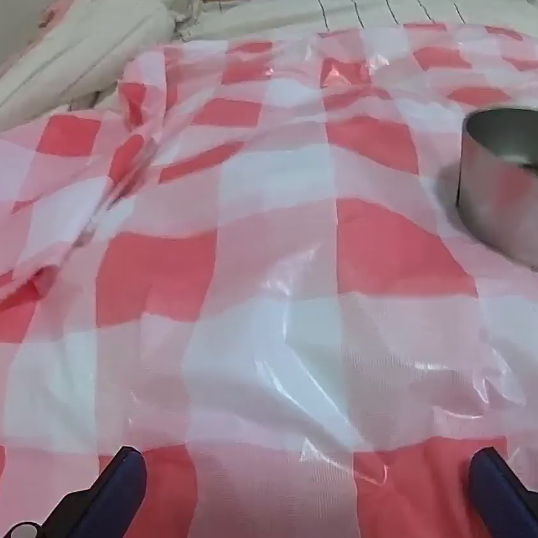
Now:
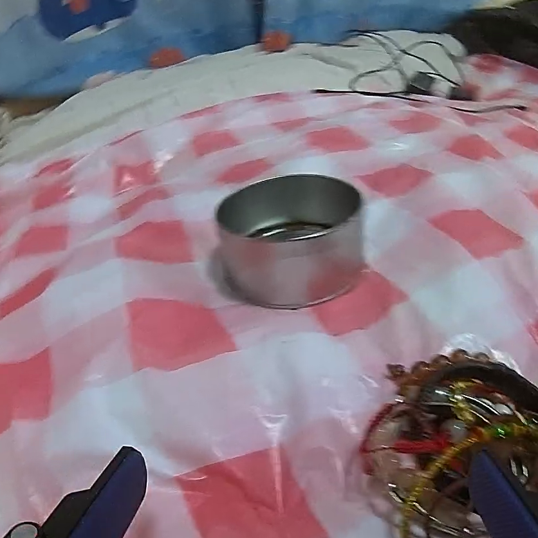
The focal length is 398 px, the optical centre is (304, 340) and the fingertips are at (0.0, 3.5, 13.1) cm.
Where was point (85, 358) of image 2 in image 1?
[268, 257]
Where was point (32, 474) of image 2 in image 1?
[156, 389]
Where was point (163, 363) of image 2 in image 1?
[375, 291]
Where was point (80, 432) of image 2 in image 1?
[239, 354]
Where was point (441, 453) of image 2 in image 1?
out of view
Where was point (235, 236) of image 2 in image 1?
[491, 156]
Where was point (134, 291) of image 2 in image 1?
[347, 187]
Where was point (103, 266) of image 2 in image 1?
[307, 149]
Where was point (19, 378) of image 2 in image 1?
[168, 259]
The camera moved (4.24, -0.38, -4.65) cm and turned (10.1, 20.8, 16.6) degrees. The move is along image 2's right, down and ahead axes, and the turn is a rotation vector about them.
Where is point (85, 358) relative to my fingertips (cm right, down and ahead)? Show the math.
Same point in image 1: (268, 257)
Lens distortion: too large to triangulate
Depth by eye ≈ 18.9 cm
Right of the camera ≈ -11.6 cm
Down from the camera ≈ 1.0 cm
From the fingertips = (right, down, depth) − fingertips = (-11.6, 1.0, 18.9) − (0.0, 3.5, 13.1) = (-11.6, -2.5, 5.8) cm
Would the fingertips close on that exact spot? no
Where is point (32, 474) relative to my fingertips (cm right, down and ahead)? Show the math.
Same point in image 1: (156, 389)
Lens distortion: too large to triangulate
Depth by eye ≈ 15.0 cm
Right of the camera ≈ -13.0 cm
Down from the camera ≈ 6.4 cm
From the fingertips = (right, down, depth) − fingertips = (-13.0, 6.4, 15.0) − (0.0, 3.5, 13.1) = (-13.0, 2.9, 1.9) cm
Would the fingertips close on that exact spot? no
